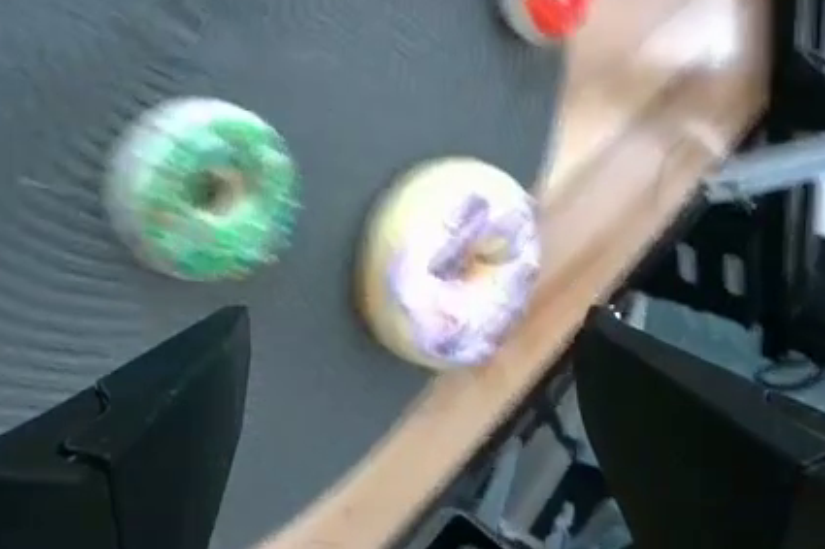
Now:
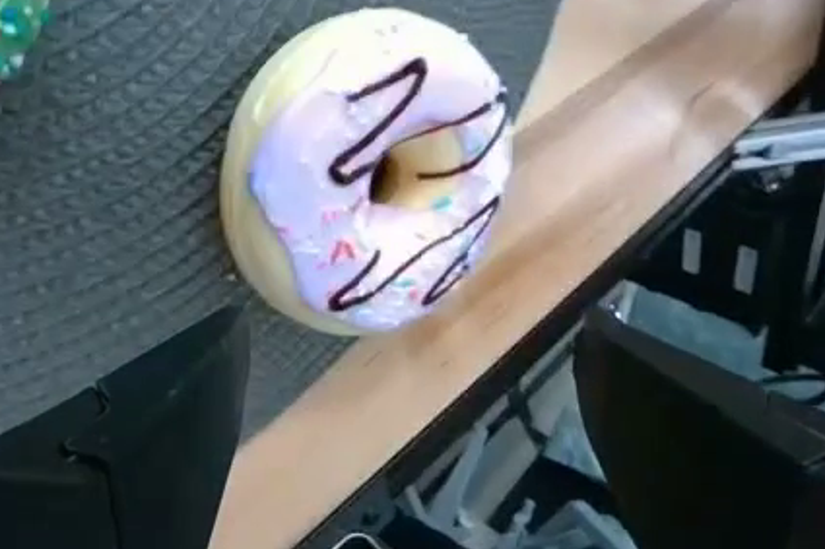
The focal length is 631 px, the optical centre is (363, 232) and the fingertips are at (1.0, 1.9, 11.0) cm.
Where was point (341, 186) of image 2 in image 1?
[440, 279]
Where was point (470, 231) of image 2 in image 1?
[519, 294]
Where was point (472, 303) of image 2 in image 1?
[517, 334]
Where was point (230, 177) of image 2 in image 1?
[371, 278]
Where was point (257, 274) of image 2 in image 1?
[388, 334]
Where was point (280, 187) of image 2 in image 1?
[407, 284]
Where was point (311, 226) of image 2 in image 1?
[427, 305]
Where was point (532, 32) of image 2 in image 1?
[544, 144]
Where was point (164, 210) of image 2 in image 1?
[336, 301]
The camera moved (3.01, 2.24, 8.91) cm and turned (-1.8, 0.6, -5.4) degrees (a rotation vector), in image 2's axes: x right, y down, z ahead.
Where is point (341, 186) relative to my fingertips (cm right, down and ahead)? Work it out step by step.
Match in image 1: (440, 279)
Lens distortion: small
With the camera's turn undone = (440, 279) rotated by (1.8, -0.6, 5.4) degrees = (429, 266)
Disparity in x = 429 - 341 = 88 px
Pixels from centre = 429 - 363 = 66 px
Depth = (focal length * move right - pixels from centre * move ahead) / disparity = (631 * 3.01 - 66 * 8.91) / 88 = (1899.31 - 588.06) / 88 = 1311.25 / 88 = 14.9 cm
Right of the camera = (x - centre x) * depth / focal length = (341 - 363) * 14.9 / 631 = -0.5 cm
Down from the camera = (y - centre y) * depth / focal length = (186 - 232) * 14.9 / 631 = -1.1 cm
From the fingertips = (right, down, depth) - fingertips = (-0.5, -1.1, 14.9) - (1.0, 1.9, 11.0) = (-1.5, -3.0, 3.9) cm
If I closed now, would that point be between the fingertips? no
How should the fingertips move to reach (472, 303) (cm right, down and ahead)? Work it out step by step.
Match in image 1: (517, 334)
Lens distortion: small
With the camera's turn undone = (517, 334) rotated by (1.8, -0.6, 5.4) degrees = (500, 327)
Disparity in x = 500 - 472 = 28 px
Pixels from centre = 500 - 363 = 137 px
Depth = (focal length * move right - pixels from centre * move ahead) / disparity = (631 * 3.01 - 137 * 8.91) / 28 = (1899.31 - 1220.67) / 28 = 678.64 / 28 = 24.2 cm
Right of the camera = (x - centre x) * depth / focal length = (472 - 363) * 24.2 / 631 = 4.2 cm
Down from the camera = (y - centre y) * depth / focal length = (303 - 232) * 24.2 / 631 = 2.7 cm
From the fingertips = (right, down, depth) - fingertips = (4.2, 2.7, 24.2) - (1.0, 1.9, 11.0) = (3.2, 0.8, 13.2) cm
If I closed now, would that point be between the fingertips? no
